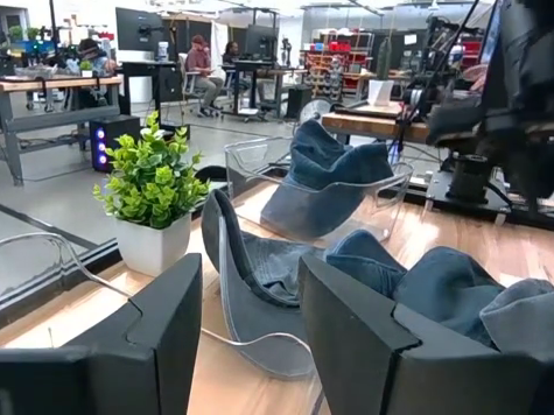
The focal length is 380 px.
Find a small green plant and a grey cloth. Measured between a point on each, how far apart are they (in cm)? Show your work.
Small green plant: pixel (156, 191), depth: about 39.1 cm
Grey cloth: pixel (538, 317), depth: about 24.1 cm
Gap in the image plane: about 28.6 cm
Depth gap = 39.1 - 24.1 = 15.0 cm
Total distance = sqrt(gap in the image plane^2 + depth gap^2) = sqrt(28.6^2 + 15.0^2) = 32.3 cm
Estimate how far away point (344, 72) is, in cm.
496.7
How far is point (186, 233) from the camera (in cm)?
45.6
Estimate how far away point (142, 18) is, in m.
3.94
